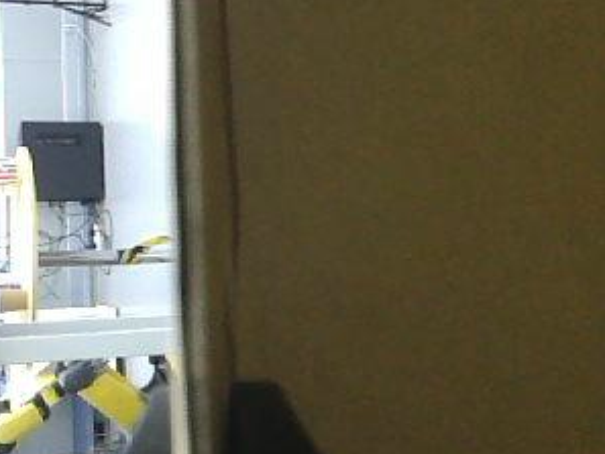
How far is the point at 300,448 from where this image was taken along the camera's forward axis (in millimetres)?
99

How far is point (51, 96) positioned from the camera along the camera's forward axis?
5.548 meters

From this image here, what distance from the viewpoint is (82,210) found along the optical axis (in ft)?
18.195

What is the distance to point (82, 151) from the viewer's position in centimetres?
547.9

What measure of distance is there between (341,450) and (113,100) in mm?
5434

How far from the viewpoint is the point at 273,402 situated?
11.1cm

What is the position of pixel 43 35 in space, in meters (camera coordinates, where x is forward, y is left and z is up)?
(5.527, 1.450, 1.078)

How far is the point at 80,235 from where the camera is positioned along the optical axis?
18.142 ft

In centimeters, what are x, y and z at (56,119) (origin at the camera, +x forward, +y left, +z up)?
(557.1, 138.9, 61.0)

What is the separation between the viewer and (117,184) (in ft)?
17.729

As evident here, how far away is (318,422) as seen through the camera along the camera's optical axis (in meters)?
0.158

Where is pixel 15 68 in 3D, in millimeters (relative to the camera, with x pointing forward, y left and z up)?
(5463, 1594, 885)

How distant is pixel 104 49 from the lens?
5519 millimetres
